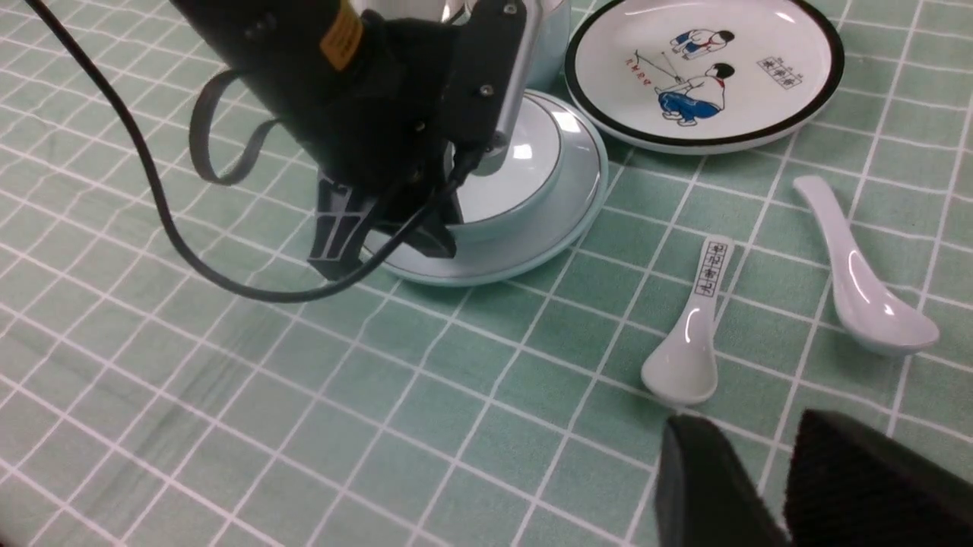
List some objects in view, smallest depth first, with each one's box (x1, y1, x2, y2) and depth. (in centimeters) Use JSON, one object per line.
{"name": "white ceramic spoon", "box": [794, 176, 940, 356], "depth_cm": 36.2}
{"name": "white ceramic spoon", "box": [641, 236, 734, 405], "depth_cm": 36.6}
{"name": "white bowl", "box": [448, 95, 564, 244], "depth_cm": 41.0}
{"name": "light blue plate", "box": [365, 91, 609, 287], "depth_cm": 44.4}

